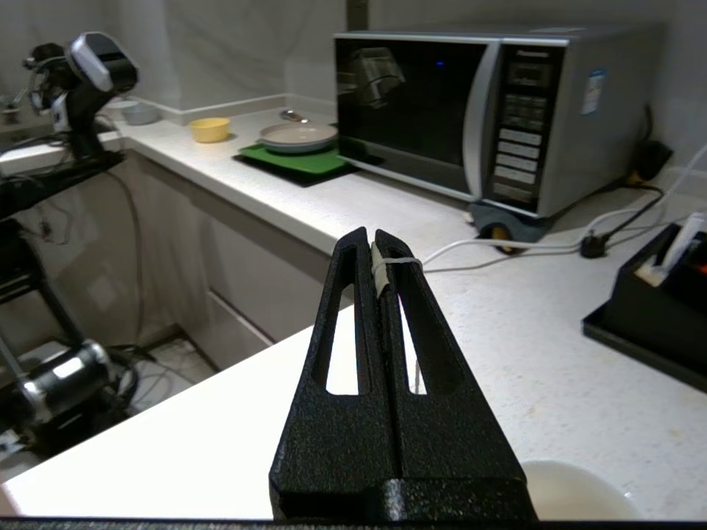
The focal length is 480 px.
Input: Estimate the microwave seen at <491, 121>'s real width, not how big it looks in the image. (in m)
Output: Around 0.270 m.
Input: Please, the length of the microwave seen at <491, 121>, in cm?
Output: Around 56.0 cm.
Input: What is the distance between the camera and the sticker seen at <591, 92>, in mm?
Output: Around 693 mm.
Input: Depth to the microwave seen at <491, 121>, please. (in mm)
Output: Around 730 mm.
